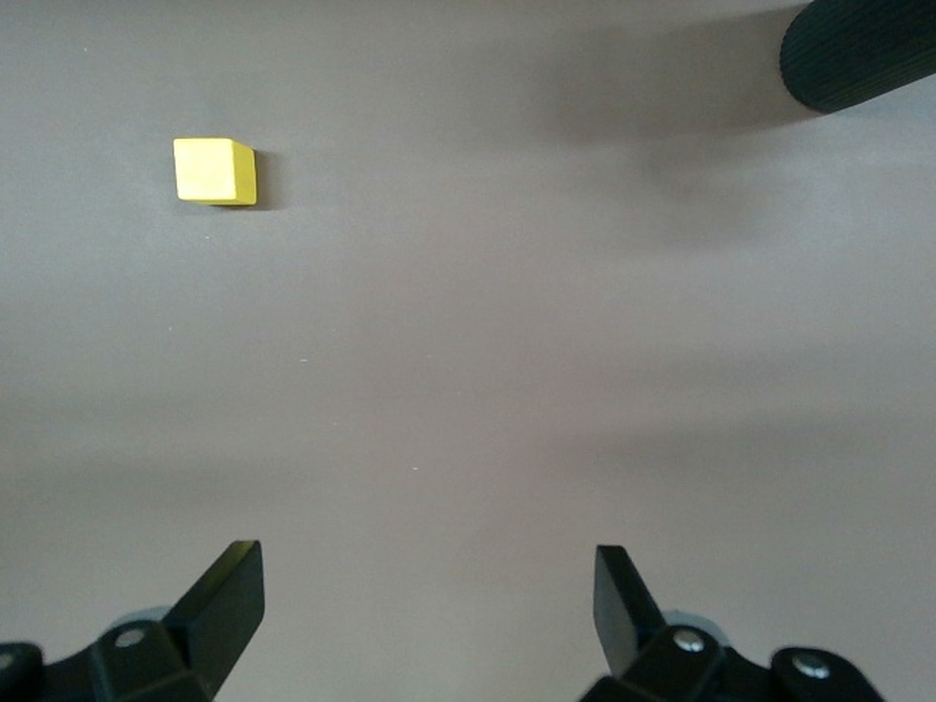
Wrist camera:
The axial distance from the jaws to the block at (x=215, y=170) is 12.9 in.
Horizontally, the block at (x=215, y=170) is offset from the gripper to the left.
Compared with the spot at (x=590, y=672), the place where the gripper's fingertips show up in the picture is higher.
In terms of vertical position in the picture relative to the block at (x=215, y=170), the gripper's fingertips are further down.
